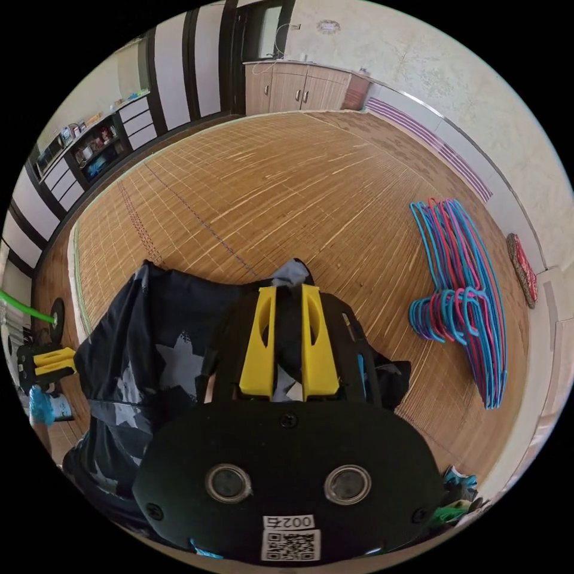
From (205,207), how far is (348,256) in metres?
0.269

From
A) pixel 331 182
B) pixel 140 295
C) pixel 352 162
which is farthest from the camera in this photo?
pixel 352 162

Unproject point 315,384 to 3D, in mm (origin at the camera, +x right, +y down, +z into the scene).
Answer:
(11, 37, 60)

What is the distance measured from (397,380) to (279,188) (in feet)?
1.230

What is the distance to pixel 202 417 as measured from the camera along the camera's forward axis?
0.138ft

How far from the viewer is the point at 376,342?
0.708ft

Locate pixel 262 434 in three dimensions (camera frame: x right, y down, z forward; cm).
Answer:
(-0.8, 4.4, 4.0)

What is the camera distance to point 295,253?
249mm

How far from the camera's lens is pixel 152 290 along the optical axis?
0.186m

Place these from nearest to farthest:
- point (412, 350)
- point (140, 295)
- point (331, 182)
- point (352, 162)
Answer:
point (140, 295), point (412, 350), point (331, 182), point (352, 162)

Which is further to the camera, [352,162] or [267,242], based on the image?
[352,162]

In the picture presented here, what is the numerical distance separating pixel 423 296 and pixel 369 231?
16.1 cm

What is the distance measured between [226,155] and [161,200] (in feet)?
0.677

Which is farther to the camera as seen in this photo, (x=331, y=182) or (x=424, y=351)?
(x=331, y=182)

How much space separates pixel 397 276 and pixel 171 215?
428 mm

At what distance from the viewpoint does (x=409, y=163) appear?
0.511 metres

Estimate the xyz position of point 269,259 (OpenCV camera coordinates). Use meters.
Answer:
(-0.029, -0.047, 0.243)

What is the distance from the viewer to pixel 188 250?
0.232m

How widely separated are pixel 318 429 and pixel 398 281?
0.286 meters

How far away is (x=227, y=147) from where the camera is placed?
350 mm

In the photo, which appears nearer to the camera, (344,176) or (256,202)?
(256,202)

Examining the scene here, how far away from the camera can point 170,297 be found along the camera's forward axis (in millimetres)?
188

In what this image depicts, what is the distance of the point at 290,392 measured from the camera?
0.173 m
